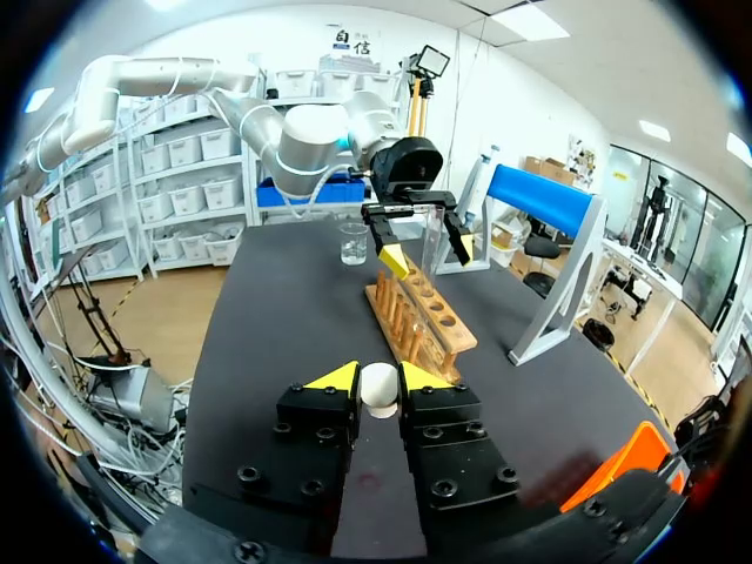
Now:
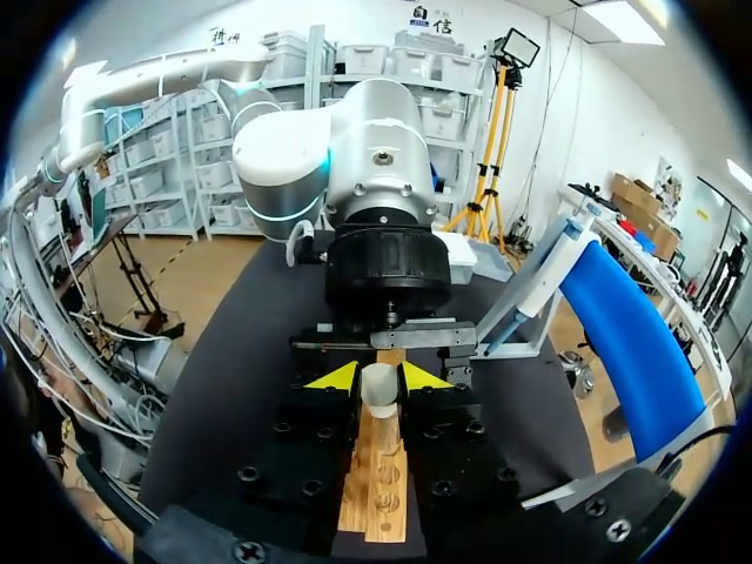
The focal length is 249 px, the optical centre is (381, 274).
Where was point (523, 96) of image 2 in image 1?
[435, 104]
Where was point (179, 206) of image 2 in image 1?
[121, 245]
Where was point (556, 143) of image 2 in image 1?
[467, 140]
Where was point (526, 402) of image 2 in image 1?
[494, 291]
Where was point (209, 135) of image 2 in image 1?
[149, 167]
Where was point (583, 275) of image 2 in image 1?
[498, 182]
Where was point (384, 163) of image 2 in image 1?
[390, 129]
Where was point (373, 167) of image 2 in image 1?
[385, 130]
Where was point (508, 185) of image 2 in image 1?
hidden
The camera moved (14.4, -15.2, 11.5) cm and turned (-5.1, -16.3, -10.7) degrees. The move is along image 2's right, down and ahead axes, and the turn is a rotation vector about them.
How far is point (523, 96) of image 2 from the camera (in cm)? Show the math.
Match in image 1: (435, 104)
Lens distortion: too large to triangulate
Estimated depth ≈ 157.3 cm
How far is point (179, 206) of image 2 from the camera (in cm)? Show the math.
Match in image 1: (121, 245)
Lens distortion: too large to triangulate
Estimated depth ≈ 204.8 cm
